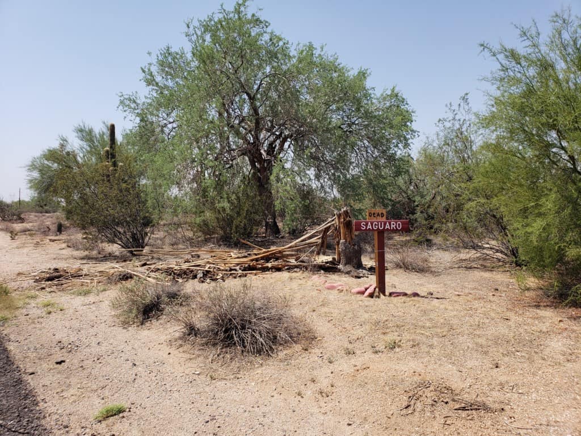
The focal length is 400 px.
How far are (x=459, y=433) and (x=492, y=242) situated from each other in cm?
931

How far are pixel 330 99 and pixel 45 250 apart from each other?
1163cm

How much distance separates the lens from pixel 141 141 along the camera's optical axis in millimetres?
16875

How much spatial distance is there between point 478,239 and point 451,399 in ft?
25.3

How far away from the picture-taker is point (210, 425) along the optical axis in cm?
333

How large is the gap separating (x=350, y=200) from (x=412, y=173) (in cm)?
447

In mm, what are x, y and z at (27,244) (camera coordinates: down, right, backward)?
(1062, -10585, -16297)

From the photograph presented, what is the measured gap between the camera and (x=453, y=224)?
10.5 meters

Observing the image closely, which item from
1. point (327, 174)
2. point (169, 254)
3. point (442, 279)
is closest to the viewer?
point (442, 279)

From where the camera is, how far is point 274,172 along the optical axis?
43.4ft

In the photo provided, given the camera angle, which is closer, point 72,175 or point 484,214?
point 484,214

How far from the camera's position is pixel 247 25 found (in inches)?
574

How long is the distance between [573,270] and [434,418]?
4.68m

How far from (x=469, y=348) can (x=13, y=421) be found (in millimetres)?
4513

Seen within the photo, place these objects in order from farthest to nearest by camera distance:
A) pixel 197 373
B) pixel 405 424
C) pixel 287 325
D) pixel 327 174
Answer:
1. pixel 327 174
2. pixel 287 325
3. pixel 197 373
4. pixel 405 424

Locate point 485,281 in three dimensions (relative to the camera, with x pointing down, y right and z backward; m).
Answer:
(1.36, 4.20, -8.73)

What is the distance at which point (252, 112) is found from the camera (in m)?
15.6

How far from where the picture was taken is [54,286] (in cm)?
845

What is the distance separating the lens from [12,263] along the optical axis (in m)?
11.4

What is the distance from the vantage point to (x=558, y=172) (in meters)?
6.43

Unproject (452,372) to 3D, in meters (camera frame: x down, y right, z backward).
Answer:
(1.53, 1.61, -4.03)

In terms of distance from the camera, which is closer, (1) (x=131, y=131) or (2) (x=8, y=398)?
(2) (x=8, y=398)

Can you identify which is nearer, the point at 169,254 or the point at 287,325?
the point at 287,325
